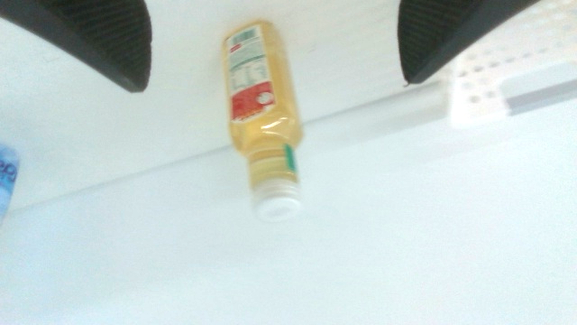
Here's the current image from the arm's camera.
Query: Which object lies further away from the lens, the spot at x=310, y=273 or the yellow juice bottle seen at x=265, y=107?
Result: the spot at x=310, y=273
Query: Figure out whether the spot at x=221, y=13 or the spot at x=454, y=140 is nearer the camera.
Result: the spot at x=221, y=13
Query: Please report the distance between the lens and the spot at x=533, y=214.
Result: 16.9 inches
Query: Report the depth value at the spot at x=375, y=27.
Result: 17.7 inches
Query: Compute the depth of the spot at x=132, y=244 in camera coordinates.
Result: 21.7 inches
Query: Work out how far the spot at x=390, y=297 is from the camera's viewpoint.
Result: 16.4 inches
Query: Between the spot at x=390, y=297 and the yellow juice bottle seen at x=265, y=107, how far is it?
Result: 9.2 inches
